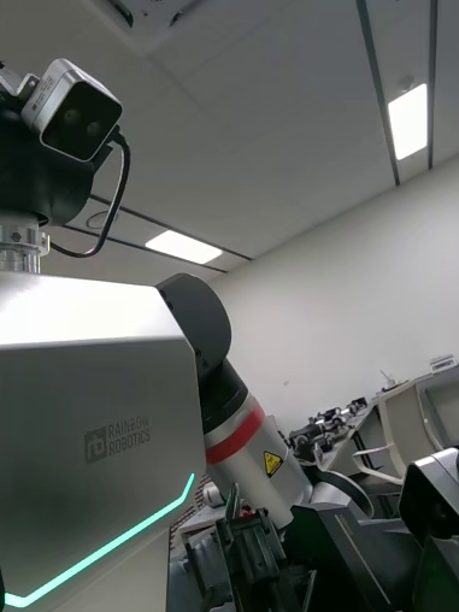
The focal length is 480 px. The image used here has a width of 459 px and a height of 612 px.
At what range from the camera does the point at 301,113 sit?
3.235 m

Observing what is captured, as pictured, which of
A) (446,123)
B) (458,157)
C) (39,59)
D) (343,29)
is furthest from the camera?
(458,157)

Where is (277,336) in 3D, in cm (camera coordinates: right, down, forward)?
(56.1, 36.2, 557.3)

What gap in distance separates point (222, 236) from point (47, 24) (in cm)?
303.1

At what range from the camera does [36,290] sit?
0.828ft

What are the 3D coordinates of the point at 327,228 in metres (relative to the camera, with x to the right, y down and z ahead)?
(1.104, -0.881, 5.445)

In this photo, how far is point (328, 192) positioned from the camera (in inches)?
181.75

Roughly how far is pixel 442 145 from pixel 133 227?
9.772ft

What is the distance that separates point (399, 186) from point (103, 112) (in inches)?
210.22

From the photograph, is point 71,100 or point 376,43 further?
point 376,43

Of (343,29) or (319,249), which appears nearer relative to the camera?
(343,29)

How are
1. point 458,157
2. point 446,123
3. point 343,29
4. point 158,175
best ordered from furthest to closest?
point 458,157 > point 446,123 > point 158,175 > point 343,29

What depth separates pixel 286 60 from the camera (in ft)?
8.789

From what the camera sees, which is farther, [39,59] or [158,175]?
[158,175]

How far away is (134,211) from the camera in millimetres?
3722

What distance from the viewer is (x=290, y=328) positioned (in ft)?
18.062

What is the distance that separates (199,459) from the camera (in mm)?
341

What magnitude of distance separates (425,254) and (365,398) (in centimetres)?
161.9

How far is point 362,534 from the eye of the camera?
0.243 metres

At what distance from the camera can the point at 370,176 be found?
15.130 ft

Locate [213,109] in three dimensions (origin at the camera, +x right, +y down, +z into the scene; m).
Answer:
(-0.096, -1.184, 2.874)

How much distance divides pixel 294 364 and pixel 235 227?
5.780ft

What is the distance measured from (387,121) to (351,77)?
2.648ft
